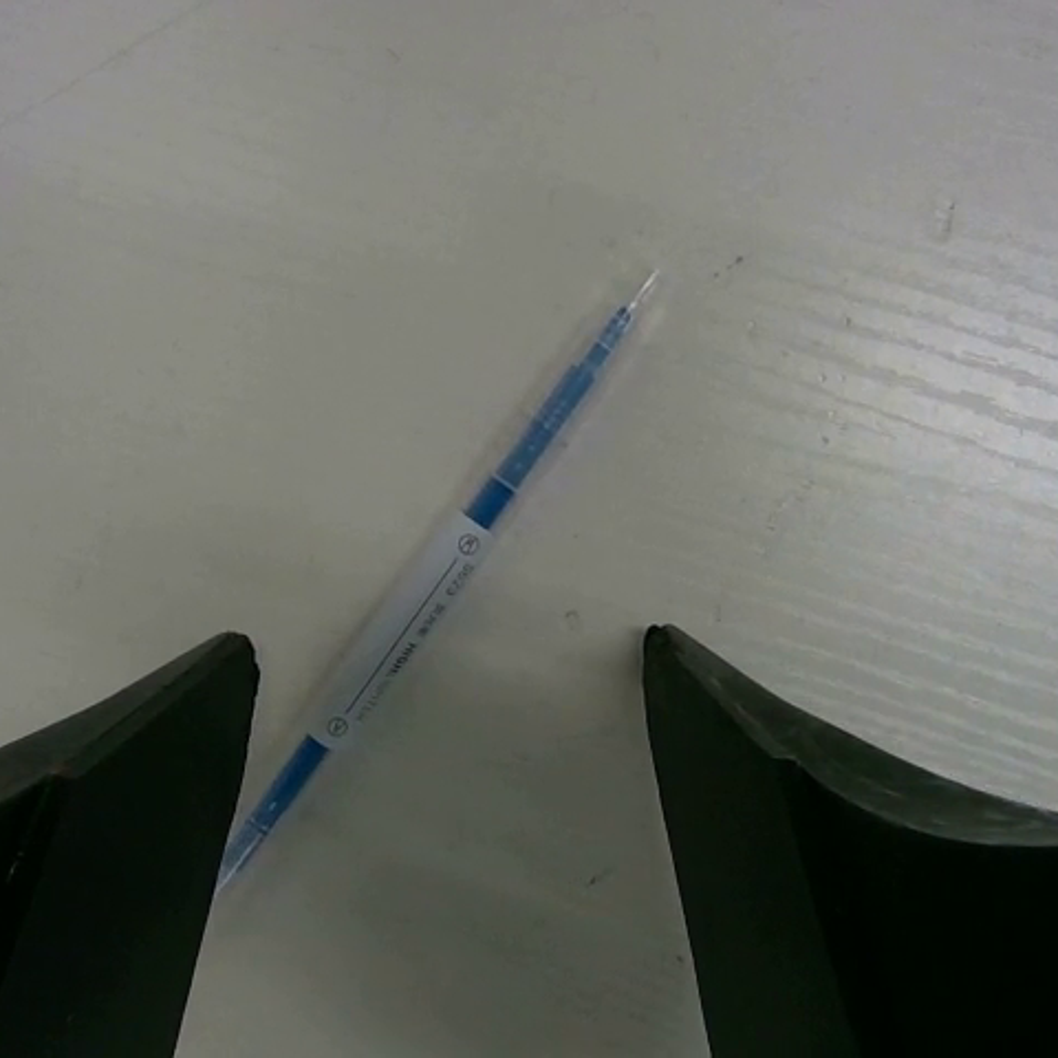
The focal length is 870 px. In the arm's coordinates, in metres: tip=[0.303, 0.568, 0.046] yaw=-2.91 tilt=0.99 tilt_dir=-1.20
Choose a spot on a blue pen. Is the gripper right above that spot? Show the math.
Blue pen: pixel (452, 552)
Spot straight below the gripper: (458, 646)
Error right in the picture ≈ -0.001 m
Error up in the picture ≈ 0.017 m
Picture right, in the arm's axes = (cos(yaw), sin(yaw)) = (cos(-2.91), sin(-2.91)) = (-0.973, -0.230)
Picture up, in the arm's axes = (-sin(yaw), cos(yaw)) = (0.230, -0.973)
Move = error right × picture right + error up × picture up = -0.001 × (-0.973, -0.230) + 0.017 × (0.230, -0.973) = (0.005, -0.016) m
New position = tip + move = (0.303, 0.568) + (0.005, -0.016) = (0.308, 0.552) m
Distance to move = √(0.005² + (-0.016)²) = 0.017 m
Lined up (within 0.02 m)? 0.017 < 0.02, so yes
